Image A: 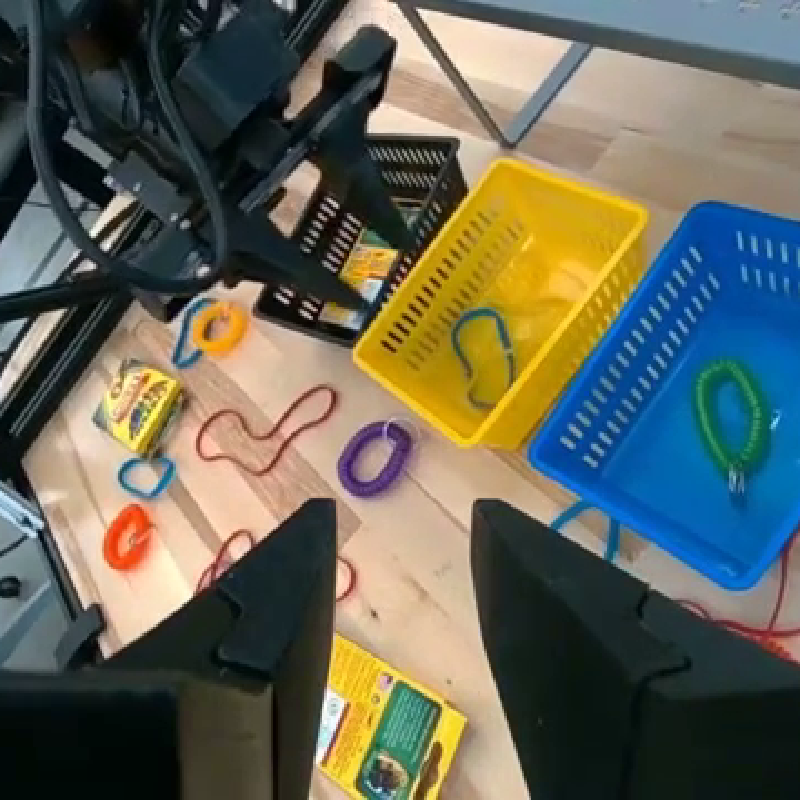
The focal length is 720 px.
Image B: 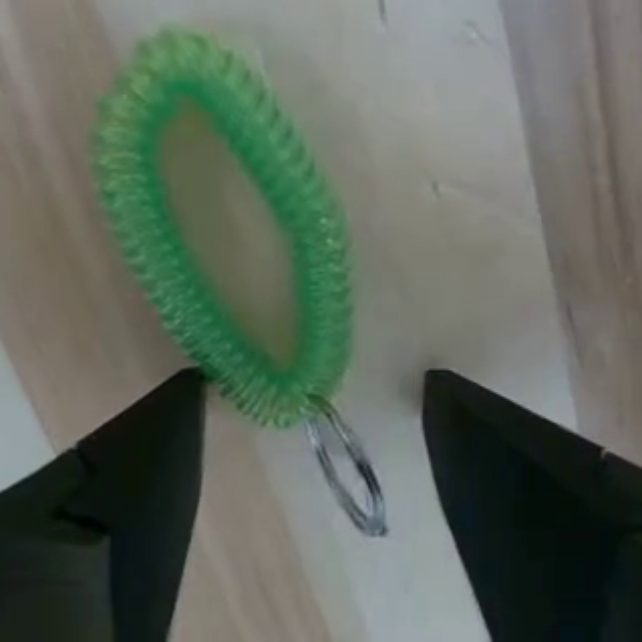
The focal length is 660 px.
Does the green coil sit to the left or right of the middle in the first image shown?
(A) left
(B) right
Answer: B
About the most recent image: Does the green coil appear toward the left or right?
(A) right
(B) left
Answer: B
